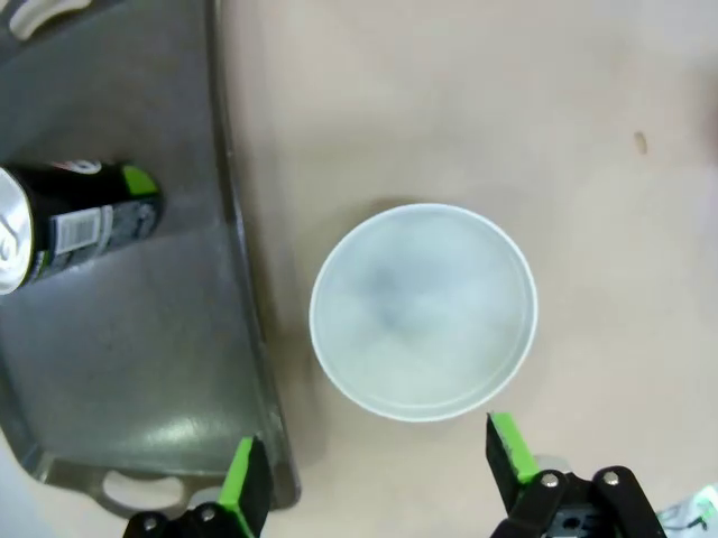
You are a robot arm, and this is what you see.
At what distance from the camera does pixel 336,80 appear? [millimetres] Pixel 336,80 is at a depth of 216 mm.
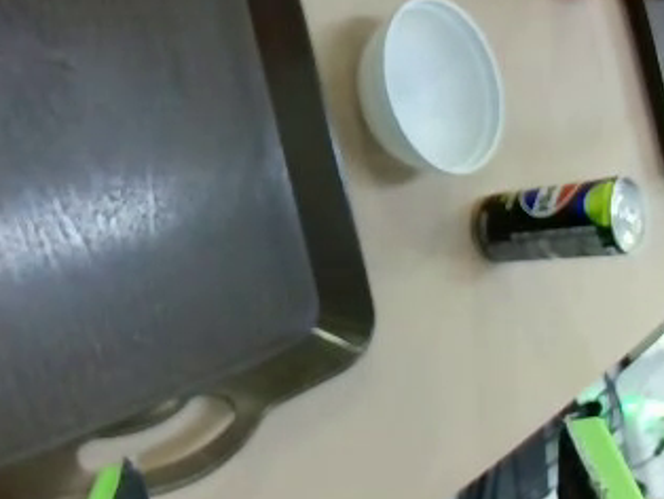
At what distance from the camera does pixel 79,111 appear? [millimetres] Pixel 79,111 is at a depth of 360 mm.
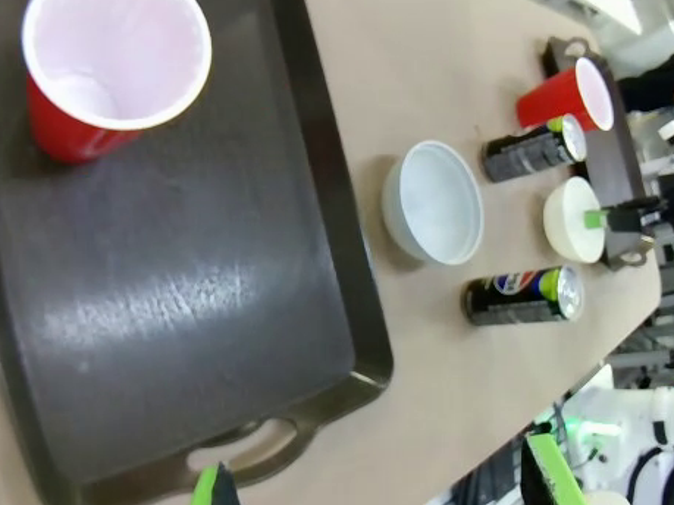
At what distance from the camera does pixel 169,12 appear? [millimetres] Pixel 169,12 is at a depth of 261 mm.
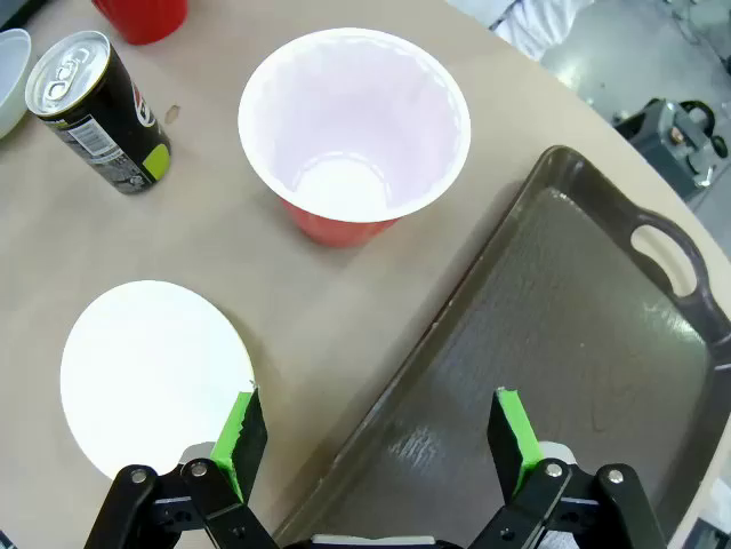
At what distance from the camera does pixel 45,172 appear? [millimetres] Pixel 45,172 is at a depth of 240 mm.
